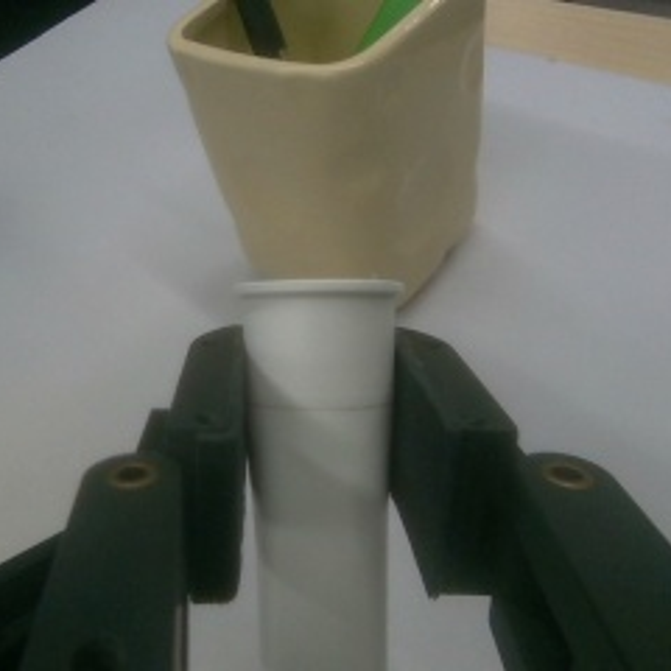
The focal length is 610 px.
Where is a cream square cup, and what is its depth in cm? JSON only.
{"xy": [339, 127], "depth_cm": 17.2}
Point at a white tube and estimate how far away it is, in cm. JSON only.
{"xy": [317, 322], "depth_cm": 7.6}
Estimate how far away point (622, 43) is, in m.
0.357
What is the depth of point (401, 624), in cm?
17.7
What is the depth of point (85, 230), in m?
0.331
